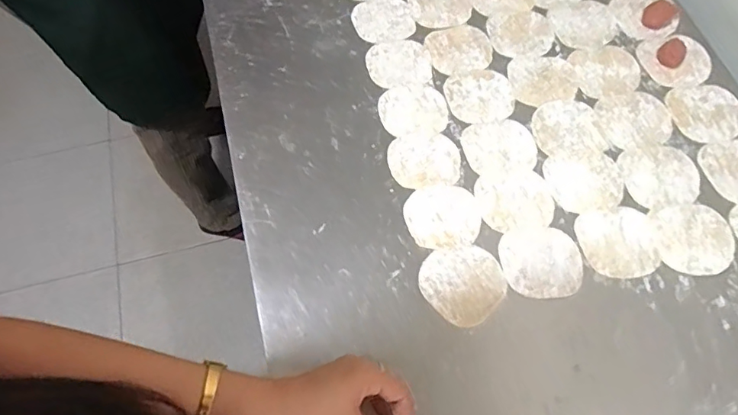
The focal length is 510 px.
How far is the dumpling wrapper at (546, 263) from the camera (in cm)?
52.4
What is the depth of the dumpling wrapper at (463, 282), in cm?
51.7
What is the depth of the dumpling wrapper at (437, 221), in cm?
54.8
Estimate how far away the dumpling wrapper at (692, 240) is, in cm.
53.2
